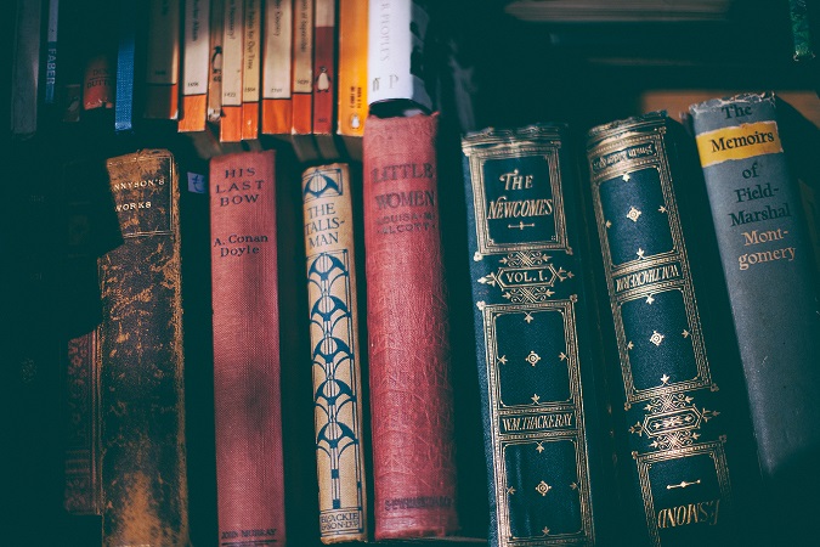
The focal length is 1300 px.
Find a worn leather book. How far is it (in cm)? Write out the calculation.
Location: (407, 330)
Opposite edges: (400, 118), (418, 534)
Size in pixels = √((418 - 400)² + (534 - 118)²) = 416 px
Actual size ≈ 18.8 cm
Distance = focal length · actual size / size in pixels = 1300 · 18.8 / 416 = 58.8 cm
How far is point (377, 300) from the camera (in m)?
0.60
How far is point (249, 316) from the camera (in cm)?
60.2
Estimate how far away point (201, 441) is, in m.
0.60
